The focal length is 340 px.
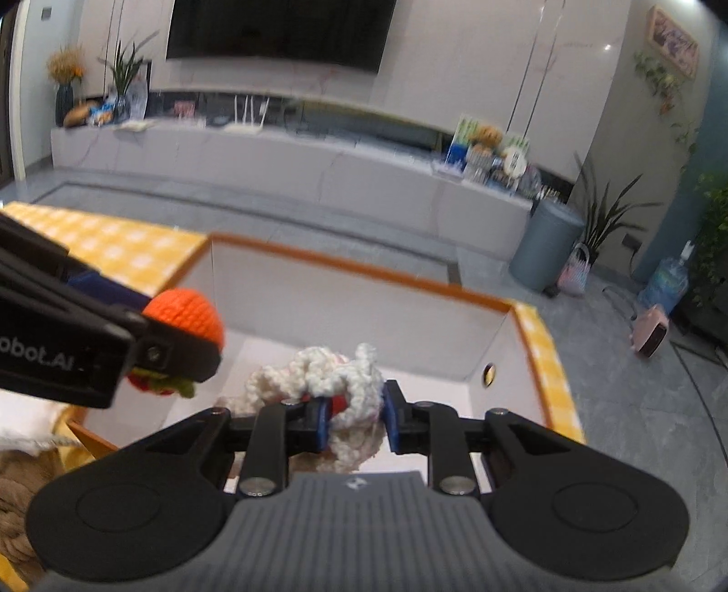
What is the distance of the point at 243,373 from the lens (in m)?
0.323

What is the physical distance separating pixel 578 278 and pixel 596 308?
0.687 feet

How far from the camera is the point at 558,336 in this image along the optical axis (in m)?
1.209

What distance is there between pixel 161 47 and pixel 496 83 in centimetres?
189.1

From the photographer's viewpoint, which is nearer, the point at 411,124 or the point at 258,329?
the point at 258,329

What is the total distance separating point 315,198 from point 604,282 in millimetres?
1815

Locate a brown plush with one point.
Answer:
(16,487)

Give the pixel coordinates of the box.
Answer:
(364, 269)

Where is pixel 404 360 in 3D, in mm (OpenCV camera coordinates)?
(46, 54, 345)

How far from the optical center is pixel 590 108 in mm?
1235

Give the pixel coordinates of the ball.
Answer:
(189, 314)

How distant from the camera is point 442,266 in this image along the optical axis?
1.424 metres

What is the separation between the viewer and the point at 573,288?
1.478 metres

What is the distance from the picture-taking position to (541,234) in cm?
131.7

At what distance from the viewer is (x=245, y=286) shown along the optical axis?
0.311m

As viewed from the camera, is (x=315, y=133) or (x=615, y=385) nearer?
(x=615, y=385)

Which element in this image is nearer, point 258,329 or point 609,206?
point 258,329

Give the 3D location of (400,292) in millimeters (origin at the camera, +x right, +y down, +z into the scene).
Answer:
(36, -14, 300)

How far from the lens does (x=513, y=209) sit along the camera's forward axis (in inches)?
57.32

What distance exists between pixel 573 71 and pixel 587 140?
1.269ft
